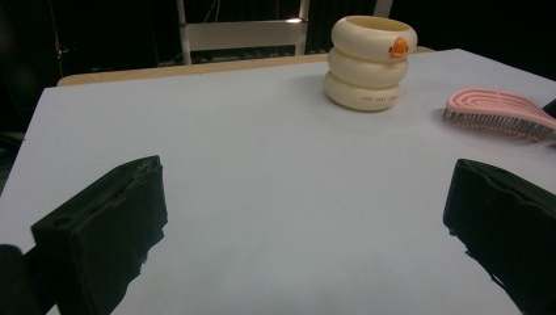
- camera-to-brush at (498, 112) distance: 33.4 cm
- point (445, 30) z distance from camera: 134.1 cm
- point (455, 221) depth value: 8.5 cm
